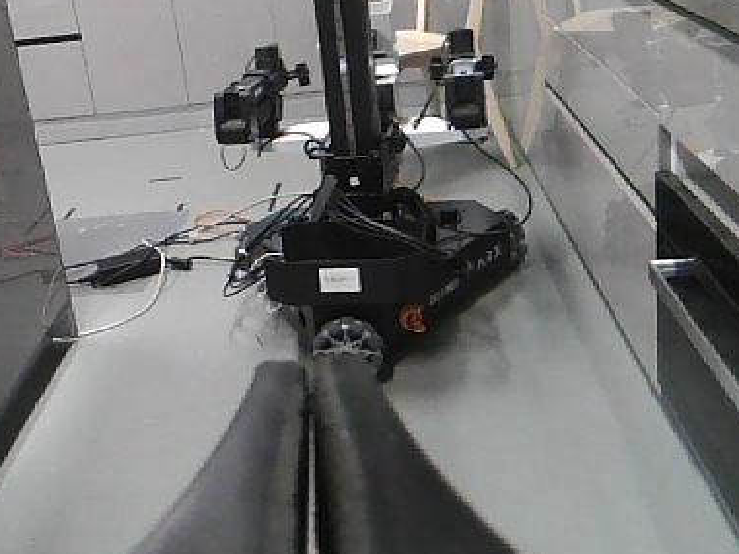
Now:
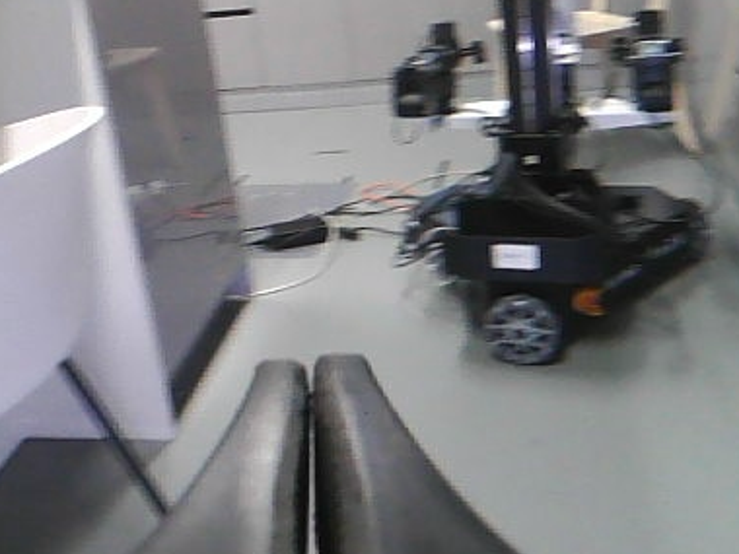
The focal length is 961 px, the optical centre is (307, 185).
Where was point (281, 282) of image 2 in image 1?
[108, 320]
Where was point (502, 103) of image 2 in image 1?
[325, 126]
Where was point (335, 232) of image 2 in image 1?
[167, 262]
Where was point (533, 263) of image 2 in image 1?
[357, 285]
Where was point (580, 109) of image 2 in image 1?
[402, 128]
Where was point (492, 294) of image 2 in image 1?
[319, 319]
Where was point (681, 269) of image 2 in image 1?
[499, 279]
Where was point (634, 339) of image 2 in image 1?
[456, 352]
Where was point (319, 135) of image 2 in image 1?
[155, 161]
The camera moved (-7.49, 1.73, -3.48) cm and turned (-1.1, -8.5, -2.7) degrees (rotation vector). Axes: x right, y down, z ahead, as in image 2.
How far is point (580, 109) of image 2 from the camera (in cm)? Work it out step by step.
Match in image 1: (402, 128)
Lens distortion: small
With the camera's turn undone = (402, 128) rotated by (1.1, 8.5, 2.7) degrees = (553, 116)
Disparity in x = 553 - 580 = -27 px
Pixels from centre = 553 - 307 = 246 px
Depth = (focal length * move right - pixels from centre * move ahead) / disparity = (961 * (-7.49) - 246 * (-3.48)) / (-27) = (-7197.89 - (-856.08)) / (-27) = -6341.81 / (-27) = 234.9 cm
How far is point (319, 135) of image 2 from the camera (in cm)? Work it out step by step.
Match in image 1: (155, 161)
Lens distortion: small
With the camera's turn undone = (155, 161) rotated by (1.1, 8.5, 2.7) degrees = (300, 139)
Disparity in x = 300 - 319 = -19 px
Pixels from centre = 300 - 307 = -7 px
Depth = (focal length * move right - pixels from centre * move ahead) / disparity = (961 * (-7.49) - (-7) * (-3.48)) / (-19) = (-7197.89 - 24.36) / (-19) = -7222.25 / (-19) = 380.1 cm
